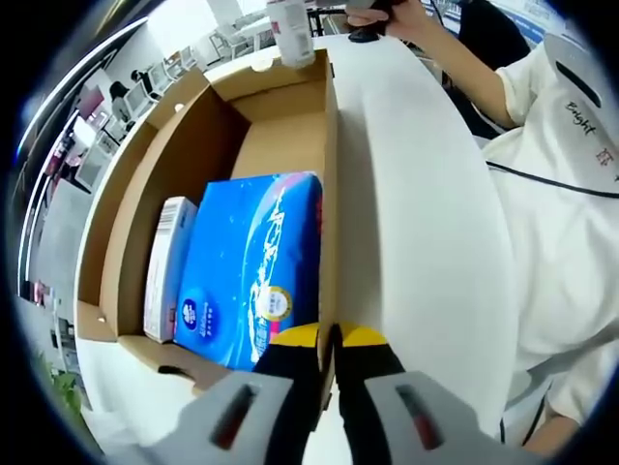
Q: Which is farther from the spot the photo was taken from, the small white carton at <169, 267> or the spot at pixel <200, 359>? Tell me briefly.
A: The small white carton at <169, 267>, I'd say.
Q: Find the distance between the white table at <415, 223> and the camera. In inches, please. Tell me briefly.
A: It's about 6.6 in away.
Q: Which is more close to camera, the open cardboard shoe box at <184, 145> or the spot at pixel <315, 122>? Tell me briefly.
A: Should be the open cardboard shoe box at <184, 145>.
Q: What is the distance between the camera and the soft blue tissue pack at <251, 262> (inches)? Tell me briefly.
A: The depth is 4.4 in.
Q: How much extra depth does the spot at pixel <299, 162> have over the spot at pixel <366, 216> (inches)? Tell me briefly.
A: About 1.1 in.
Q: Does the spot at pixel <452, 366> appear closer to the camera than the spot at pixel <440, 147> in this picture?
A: Yes
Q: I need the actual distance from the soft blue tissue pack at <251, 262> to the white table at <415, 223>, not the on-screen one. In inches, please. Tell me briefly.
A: ~5.4 in
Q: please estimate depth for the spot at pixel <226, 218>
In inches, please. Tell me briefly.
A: Maybe 5.0 in.
